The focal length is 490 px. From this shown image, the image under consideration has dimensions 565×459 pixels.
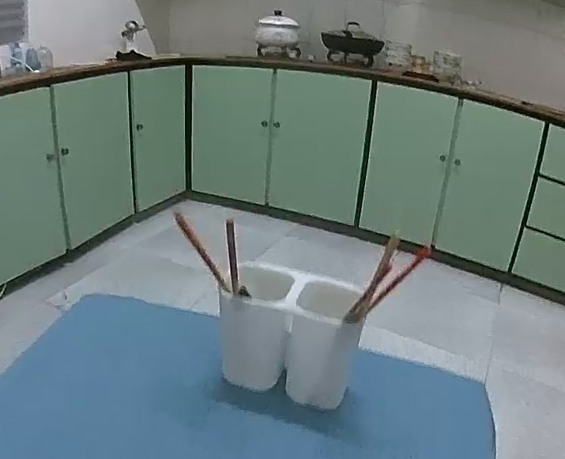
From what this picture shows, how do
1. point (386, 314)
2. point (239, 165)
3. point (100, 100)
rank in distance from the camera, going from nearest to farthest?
1. point (386, 314)
2. point (100, 100)
3. point (239, 165)

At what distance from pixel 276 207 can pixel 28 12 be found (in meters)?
1.623

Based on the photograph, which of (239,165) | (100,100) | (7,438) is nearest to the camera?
(7,438)

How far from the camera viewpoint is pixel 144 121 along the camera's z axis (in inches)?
86.17

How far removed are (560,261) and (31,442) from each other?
208.1 cm

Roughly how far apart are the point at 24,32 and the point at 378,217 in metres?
1.922

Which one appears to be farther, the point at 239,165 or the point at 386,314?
the point at 239,165

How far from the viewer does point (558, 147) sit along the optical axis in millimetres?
1752

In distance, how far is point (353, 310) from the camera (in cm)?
44.0

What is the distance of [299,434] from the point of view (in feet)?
1.534

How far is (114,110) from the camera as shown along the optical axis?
78.20 inches

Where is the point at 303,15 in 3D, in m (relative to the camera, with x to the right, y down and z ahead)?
(0.136, -1.246, 2.596)

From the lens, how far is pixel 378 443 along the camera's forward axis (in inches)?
18.19

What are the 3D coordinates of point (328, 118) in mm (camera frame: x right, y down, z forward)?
(209, -512, 2179)

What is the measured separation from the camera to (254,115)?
2.333 metres

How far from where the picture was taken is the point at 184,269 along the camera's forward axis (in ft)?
6.154

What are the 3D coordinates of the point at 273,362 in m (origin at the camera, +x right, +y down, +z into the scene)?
(-0.009, 0.143, 0.511)

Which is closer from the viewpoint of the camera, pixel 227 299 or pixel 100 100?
pixel 227 299

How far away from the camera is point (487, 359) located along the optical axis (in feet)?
4.862

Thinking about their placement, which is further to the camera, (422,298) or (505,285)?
(505,285)

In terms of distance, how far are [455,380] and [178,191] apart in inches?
85.25

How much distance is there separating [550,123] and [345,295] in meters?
1.684

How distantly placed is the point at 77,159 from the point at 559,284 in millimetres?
2107
